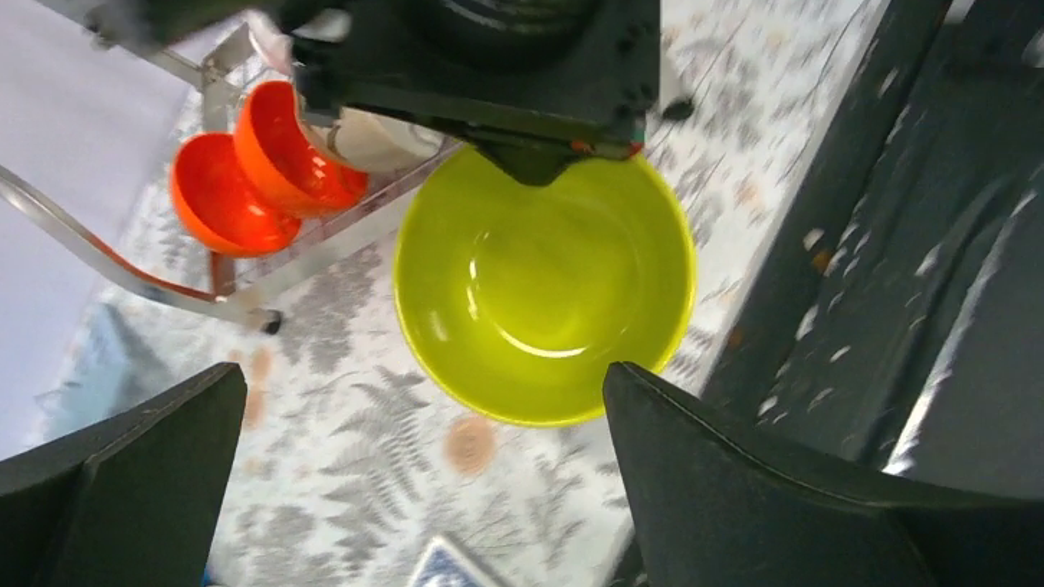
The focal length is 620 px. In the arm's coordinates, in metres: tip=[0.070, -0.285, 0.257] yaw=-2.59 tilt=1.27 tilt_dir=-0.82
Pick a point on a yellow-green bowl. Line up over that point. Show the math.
Yellow-green bowl: pixel (547, 274)
Going straight down, the gripper lands at: (569, 412)
Error right in the image: about -0.014 m
Error up in the image: about 0.064 m
Image right, in the arm's axes = (cos(yaw), sin(yaw)) = (cos(-2.59), sin(-2.59)) = (-0.852, -0.524)
Image up, in the arm's axes = (-sin(yaw), cos(yaw)) = (0.524, -0.852)
Move = error right * image right + error up * image up = -0.014 * (-0.852, -0.524) + 0.064 * (0.524, -0.852) = (0.045, -0.047) m
New position = tip + move = (0.070, -0.285) + (0.045, -0.047) = (0.115, -0.332) m
Length of the move = sqrt(0.045^2 + (-0.047)^2) = 0.065 m
Lined up already (within 0.02 m)? 0.065 >= 0.02, so no
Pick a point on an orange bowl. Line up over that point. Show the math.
Orange bowl: pixel (233, 223)
Going straight down, the gripper lands at: (569, 412)
Error right in the image: about -0.287 m
Error up in the image: about 0.174 m
Image right, in the arm's axes = (cos(yaw), sin(yaw)) = (cos(-2.59), sin(-2.59)) = (-0.852, -0.524)
Image up, in the arm's axes = (-sin(yaw), cos(yaw)) = (0.524, -0.852)
Move = error right * image right + error up * image up = -0.287 * (-0.852, -0.524) + 0.174 * (0.524, -0.852) = (0.336, 0.002) m
New position = tip + move = (0.070, -0.285) + (0.336, 0.002) = (0.406, -0.283) m
Length of the move = sqrt(0.336^2 + 0.002^2) = 0.336 m
Lined up already (within 0.02 m)? 0.336 >= 0.02, so no
